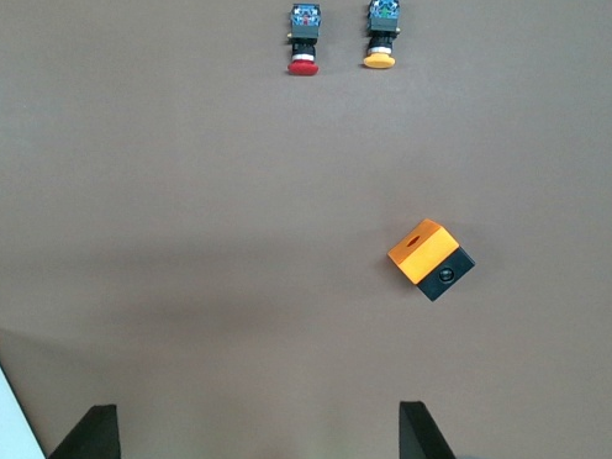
Guess how far the spot at (442, 37) is from the lens. Use meters.
=> around 0.612 m
Guess how far the spot at (168, 405) is from the lens. Use meters.
=> around 0.690 m
Guess how far the spot at (107, 215) is from the lens. Use meters.
=> around 0.643 m
